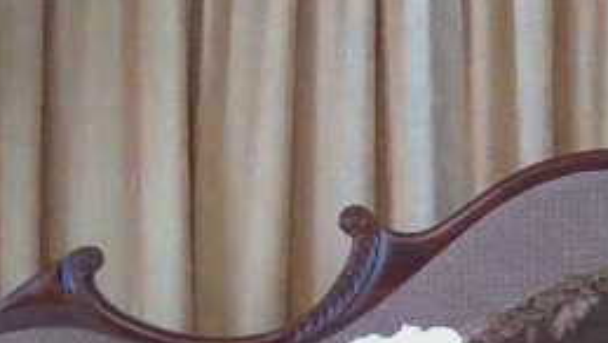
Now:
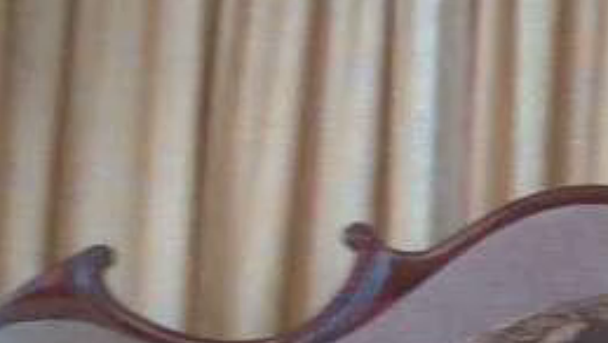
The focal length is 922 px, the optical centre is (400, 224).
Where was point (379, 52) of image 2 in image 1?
[368, 27]
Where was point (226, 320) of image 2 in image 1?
[227, 317]
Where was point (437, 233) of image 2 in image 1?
[440, 212]
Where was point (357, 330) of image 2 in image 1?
[360, 318]
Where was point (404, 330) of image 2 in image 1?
[409, 315]
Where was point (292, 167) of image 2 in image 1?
[286, 153]
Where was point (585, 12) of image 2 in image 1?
out of view
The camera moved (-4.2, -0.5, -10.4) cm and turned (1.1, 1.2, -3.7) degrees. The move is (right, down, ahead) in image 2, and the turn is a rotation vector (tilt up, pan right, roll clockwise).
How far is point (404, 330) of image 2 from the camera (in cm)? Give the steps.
Same point in image 1: (409, 315)
Lens distortion: small
Corrected for the turn = (409, 315) rotated by (-1.1, -1.2, 3.7) degrees = (383, 333)
Parallax in x = 383 - 404 = -21 px
Pixels from centre = 383 - 400 = -17 px
Depth = (focal length * move right - pixels from centre * move ahead) / parallax = (922 * (-4.2) - (-17) * (-10.4)) / (-21) = (-3872.4 - 176.8) / (-21) = -4049.2 / (-21) = 192.8 cm
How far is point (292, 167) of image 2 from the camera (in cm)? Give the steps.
Same point in image 1: (286, 153)
Lens distortion: small
Corrected for the turn = (286, 153) rotated by (-1.1, -1.2, 3.7) degrees = (271, 163)
Parallax in x = 271 - 292 = -21 px
Pixels from centre = 271 - 400 = -129 px
Depth = (focal length * move right - pixels from centre * move ahead) / parallax = (922 * (-4.2) - (-129) * (-10.4)) / (-21) = (-3872.4 - 1341.6) / (-21) = -5214 / (-21) = 248.3 cm
